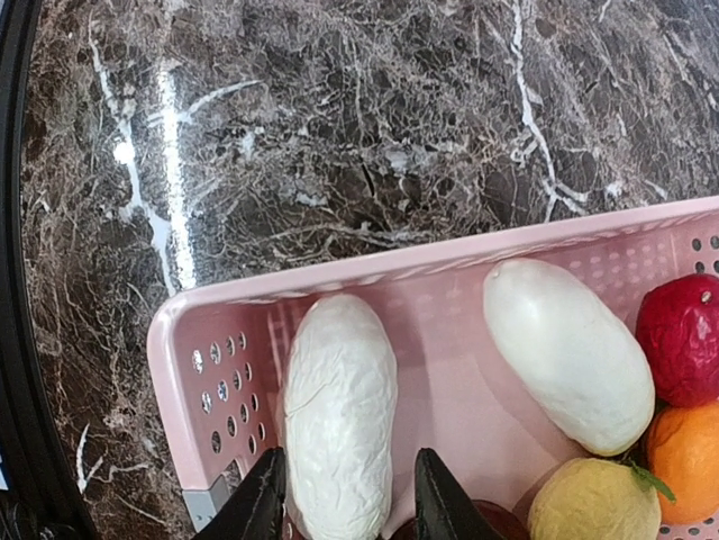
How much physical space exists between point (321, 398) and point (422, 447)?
3.06 inches

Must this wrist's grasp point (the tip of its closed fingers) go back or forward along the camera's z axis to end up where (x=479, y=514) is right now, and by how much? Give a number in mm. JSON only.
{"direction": "back", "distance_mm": 32}

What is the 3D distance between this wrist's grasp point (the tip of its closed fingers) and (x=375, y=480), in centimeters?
5.4

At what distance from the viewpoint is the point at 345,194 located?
0.193 metres

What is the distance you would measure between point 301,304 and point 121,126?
15.3 cm

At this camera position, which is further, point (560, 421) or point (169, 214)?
point (169, 214)

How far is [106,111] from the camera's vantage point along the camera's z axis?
0.634ft

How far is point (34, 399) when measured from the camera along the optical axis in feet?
0.615

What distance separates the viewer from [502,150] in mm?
194

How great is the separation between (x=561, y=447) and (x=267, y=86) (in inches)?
10.43

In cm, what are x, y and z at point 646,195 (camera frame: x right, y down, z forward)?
(19.2, -4.9, 19.4)

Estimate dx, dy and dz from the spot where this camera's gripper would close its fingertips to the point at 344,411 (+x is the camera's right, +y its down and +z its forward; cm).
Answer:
(-0.2, 0.1, 4.6)

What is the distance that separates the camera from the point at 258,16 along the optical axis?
196mm

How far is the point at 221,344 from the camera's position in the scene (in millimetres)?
143

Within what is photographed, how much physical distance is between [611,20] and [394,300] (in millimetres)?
265

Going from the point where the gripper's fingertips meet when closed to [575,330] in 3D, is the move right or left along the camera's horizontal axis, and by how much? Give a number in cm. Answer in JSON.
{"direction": "right", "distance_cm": 9.3}

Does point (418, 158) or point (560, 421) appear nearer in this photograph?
point (560, 421)

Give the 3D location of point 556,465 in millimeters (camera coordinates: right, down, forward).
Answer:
(122, 114, 184)

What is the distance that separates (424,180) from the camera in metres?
0.193

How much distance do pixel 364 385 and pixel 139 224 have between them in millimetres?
149

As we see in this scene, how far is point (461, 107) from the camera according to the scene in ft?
0.639

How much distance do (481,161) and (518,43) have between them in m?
0.090

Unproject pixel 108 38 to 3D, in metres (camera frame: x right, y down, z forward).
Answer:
(-0.165, -0.159, 0.195)

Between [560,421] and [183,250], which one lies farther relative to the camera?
[183,250]

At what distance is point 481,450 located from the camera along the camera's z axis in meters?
0.185
